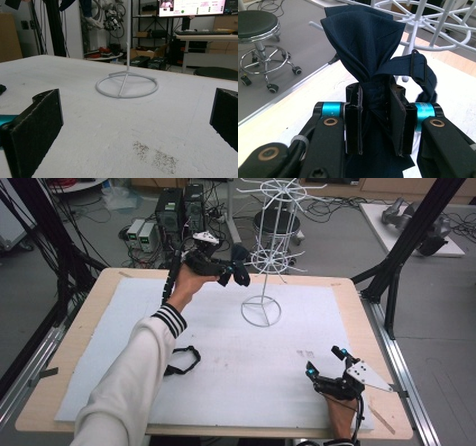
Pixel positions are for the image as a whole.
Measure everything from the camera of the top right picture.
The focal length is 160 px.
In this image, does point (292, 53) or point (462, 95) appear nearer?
point (462, 95)

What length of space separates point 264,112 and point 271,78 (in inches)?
39.00

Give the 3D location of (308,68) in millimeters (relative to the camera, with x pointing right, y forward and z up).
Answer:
(-396, 1313, 173)

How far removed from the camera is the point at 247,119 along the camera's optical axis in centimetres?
97.1

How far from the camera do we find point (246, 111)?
1011mm

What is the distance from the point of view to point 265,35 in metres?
0.88

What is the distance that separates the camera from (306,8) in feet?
6.57

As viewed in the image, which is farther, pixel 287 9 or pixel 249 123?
pixel 287 9

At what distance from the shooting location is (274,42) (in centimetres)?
149.6

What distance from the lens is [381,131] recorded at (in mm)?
83

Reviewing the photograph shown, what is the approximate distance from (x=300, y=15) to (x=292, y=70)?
0.93 meters

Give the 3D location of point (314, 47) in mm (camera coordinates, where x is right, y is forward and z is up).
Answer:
(-395, 1491, 383)

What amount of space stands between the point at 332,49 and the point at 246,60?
0.70 metres

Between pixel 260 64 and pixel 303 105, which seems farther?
pixel 260 64

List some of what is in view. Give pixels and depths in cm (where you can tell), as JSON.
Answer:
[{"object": "navy bow tie", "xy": [364, 40]}, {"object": "stool", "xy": [249, 25], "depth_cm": 88.7}]

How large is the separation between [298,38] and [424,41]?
4.378 ft

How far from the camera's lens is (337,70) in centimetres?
42.1

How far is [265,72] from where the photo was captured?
3.524 feet
